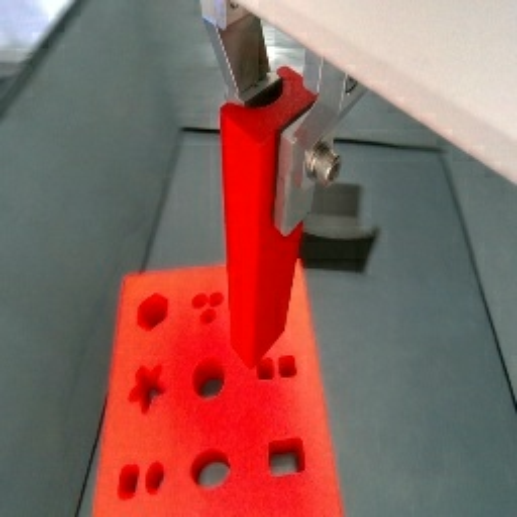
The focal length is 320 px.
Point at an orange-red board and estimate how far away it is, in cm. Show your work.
Pixel: (164, 425)
Opposite edges: (110, 391), (322, 391)
Size in pixels = 322 − 110 = 212 px
Physical size ≈ 22.9 cm
Depth = focal length × physical size ÷ size in pixels = 320 × 22.9 ÷ 212 = 34.6 cm
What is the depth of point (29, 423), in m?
0.313
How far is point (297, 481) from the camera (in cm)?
30.2
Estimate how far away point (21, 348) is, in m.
0.324
